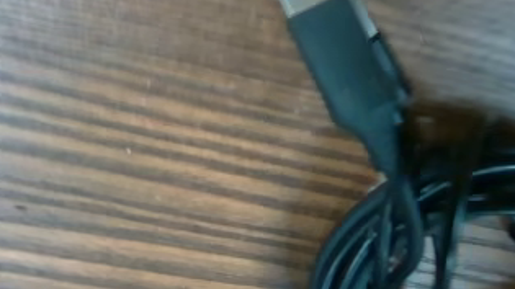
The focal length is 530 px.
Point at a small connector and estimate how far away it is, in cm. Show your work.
Location: (337, 38)
Opposite edges: (313, 76), (382, 42)
Apparent size = √((382 − 313)² + (76 − 42)²) = 77 px
True size ≈ 1.8 cm
Depth = focal length × true size / apparent size = 530 × 1.8 / 77 = 12.4 cm
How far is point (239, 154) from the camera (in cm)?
13.3
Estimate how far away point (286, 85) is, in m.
0.13
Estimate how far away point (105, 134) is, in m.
0.13
